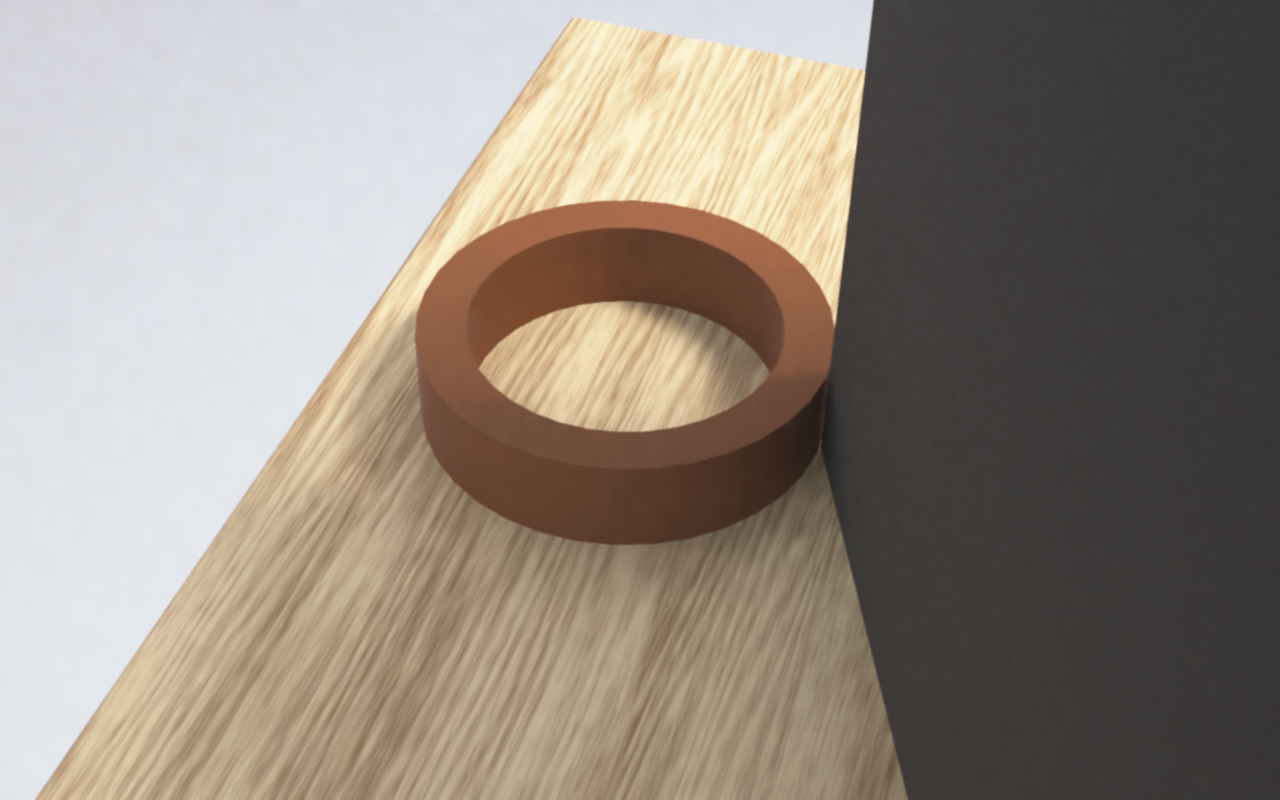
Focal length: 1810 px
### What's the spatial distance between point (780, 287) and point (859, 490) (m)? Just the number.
0.070

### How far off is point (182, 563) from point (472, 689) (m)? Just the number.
1.176

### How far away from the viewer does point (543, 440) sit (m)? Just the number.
0.401

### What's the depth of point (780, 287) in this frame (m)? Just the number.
0.443

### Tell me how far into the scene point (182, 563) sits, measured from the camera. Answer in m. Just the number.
1.501

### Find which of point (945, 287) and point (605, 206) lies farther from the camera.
point (605, 206)

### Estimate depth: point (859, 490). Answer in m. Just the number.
0.393

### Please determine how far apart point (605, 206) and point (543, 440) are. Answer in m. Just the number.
0.089

